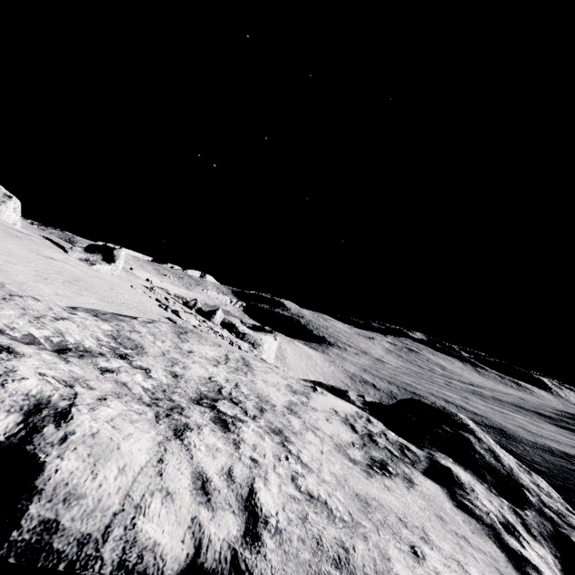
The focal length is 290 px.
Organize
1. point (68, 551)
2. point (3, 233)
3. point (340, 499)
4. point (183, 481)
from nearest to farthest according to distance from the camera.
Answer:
point (68, 551) → point (183, 481) → point (340, 499) → point (3, 233)

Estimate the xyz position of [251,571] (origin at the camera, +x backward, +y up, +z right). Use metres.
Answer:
(-3.43, -3.39, -0.43)

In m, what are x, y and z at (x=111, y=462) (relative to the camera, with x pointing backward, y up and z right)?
(-3.26, -1.98, -1.98)

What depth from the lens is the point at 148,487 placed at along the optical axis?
335 cm

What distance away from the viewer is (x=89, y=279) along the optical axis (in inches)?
628

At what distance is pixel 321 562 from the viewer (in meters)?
3.96

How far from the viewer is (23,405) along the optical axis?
3306 millimetres

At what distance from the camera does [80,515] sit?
286cm

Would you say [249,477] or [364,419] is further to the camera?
[364,419]

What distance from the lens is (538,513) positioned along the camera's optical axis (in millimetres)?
9188

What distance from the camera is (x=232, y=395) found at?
7998 mm

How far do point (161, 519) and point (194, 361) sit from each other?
604 cm

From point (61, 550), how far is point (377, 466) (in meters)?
7.45

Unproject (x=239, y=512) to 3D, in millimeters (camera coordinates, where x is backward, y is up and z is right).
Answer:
(-3939, -3073, -653)

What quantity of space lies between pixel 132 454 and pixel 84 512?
0.65 metres

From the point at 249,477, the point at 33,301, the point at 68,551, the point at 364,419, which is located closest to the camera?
the point at 68,551

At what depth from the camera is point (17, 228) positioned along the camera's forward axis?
18580 millimetres

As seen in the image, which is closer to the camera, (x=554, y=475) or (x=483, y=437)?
(x=483, y=437)

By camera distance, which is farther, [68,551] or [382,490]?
[382,490]

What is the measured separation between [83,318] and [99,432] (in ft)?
19.0

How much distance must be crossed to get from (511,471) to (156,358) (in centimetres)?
1329

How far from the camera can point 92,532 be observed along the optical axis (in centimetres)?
286

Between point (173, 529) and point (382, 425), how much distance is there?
10.1m
